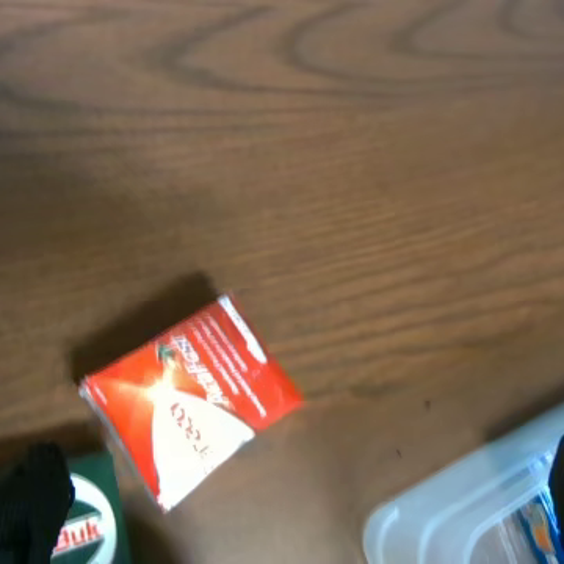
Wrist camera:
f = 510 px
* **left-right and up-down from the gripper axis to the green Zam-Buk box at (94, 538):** left by 86 mm / down by 121 mm
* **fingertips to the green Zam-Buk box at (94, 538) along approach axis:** 75 mm
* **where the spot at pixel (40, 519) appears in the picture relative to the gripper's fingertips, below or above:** below
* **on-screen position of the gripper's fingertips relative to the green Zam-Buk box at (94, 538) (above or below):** above
